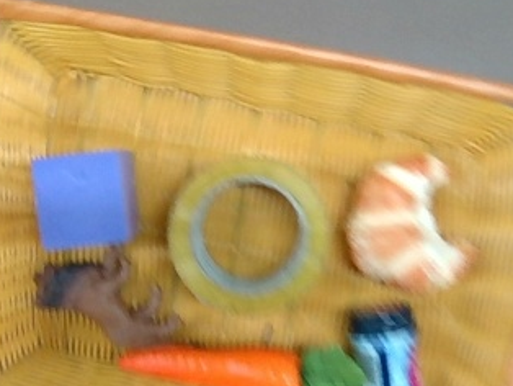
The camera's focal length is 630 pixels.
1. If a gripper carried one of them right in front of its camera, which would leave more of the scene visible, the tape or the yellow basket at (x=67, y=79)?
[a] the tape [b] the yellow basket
a
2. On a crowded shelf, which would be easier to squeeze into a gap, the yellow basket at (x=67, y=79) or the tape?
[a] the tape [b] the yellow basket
a
